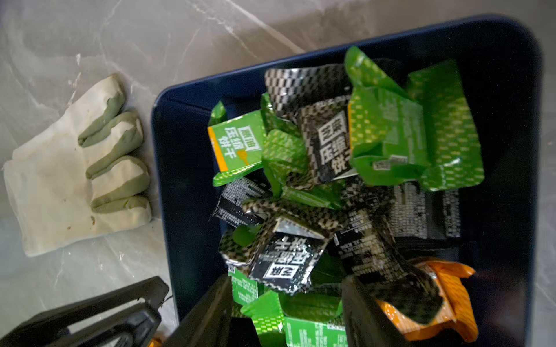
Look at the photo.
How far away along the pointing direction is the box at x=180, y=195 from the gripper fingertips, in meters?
Around 0.058 meters forward.

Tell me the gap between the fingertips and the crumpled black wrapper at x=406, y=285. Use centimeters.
Around 6.8 centimeters to the crumpled black wrapper at x=406, y=285.

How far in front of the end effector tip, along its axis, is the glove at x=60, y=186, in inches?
About 5.7 inches, forward only.

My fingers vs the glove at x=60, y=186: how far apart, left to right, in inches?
Roughly 10.8 inches left for the glove at x=60, y=186.

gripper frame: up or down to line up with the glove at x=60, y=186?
For pointing at the glove at x=60, y=186, the required vertical shift in the gripper's frame is down.

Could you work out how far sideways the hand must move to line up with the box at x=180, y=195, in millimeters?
Best guess: 74 millimeters left.

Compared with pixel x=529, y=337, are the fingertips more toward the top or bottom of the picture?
The fingertips are nearer the top of the picture than pixel x=529, y=337.

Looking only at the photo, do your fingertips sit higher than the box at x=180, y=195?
No.

